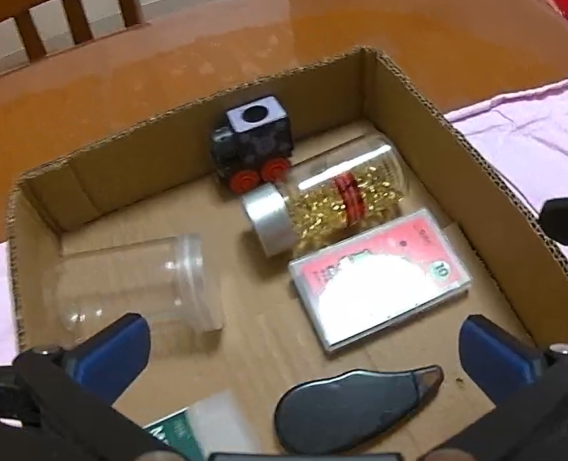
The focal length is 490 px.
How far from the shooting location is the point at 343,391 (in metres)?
0.227

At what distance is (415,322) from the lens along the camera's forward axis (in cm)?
25.6

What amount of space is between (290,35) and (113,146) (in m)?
0.242

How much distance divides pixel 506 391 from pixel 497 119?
1.005ft

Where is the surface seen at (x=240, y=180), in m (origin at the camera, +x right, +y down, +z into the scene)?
(-0.028, -0.032, 0.313)

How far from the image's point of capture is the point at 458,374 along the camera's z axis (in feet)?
0.785

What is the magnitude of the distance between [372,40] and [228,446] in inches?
14.95

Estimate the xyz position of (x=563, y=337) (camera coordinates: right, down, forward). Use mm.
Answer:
(139, 55, 215)

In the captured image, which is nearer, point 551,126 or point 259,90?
point 259,90

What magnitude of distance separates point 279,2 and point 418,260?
35.8cm

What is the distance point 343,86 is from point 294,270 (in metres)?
0.140

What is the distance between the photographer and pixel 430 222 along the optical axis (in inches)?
10.73

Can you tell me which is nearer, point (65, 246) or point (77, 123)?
point (65, 246)

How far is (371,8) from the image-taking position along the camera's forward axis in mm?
472

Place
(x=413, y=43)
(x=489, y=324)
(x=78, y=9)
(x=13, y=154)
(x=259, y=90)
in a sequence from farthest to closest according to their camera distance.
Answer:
1. (x=78, y=9)
2. (x=413, y=43)
3. (x=13, y=154)
4. (x=259, y=90)
5. (x=489, y=324)

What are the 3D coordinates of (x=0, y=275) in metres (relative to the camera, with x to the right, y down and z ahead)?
(-0.207, 0.035, 0.317)

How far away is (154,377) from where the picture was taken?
0.255 meters

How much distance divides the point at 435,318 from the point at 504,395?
15.3 cm

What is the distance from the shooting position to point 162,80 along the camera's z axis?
42.9 cm

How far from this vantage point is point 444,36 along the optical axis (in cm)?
43.5

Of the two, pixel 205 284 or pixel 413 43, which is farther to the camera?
pixel 413 43

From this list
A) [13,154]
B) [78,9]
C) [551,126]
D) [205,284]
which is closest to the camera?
[205,284]

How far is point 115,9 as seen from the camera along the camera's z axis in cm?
186.2
